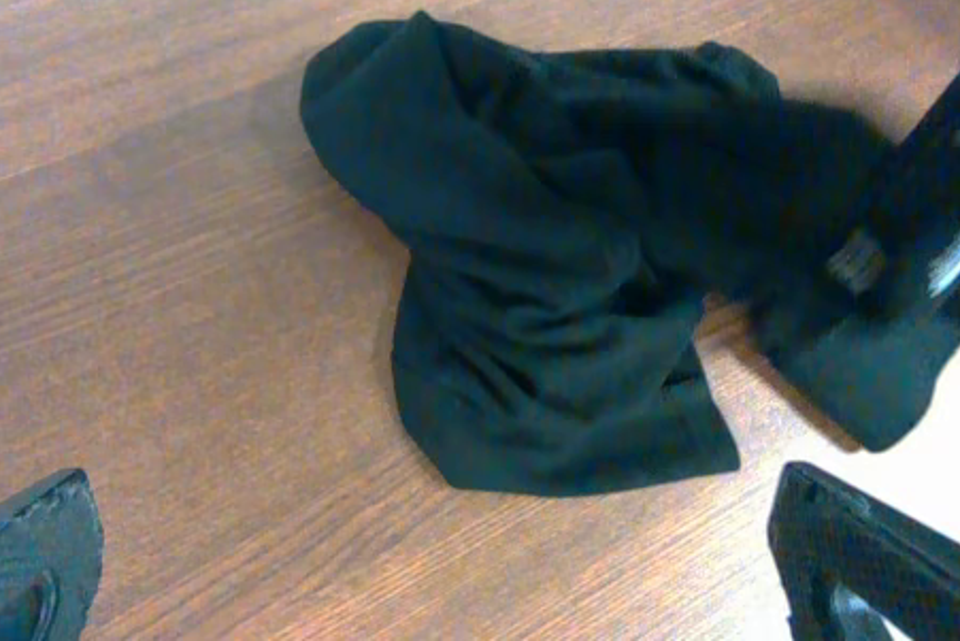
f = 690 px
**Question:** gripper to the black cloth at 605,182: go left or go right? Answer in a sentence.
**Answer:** To line up with the black cloth at 605,182, the gripper must shift right.

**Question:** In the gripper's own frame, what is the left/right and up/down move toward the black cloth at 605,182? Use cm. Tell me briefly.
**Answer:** You'd move 7.9 cm to the right and 4.0 cm down.

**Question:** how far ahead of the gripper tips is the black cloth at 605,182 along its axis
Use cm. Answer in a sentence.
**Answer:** The black cloth at 605,182 lies ahead of the gripper tips, along the gripper axis, by 24.2 cm.

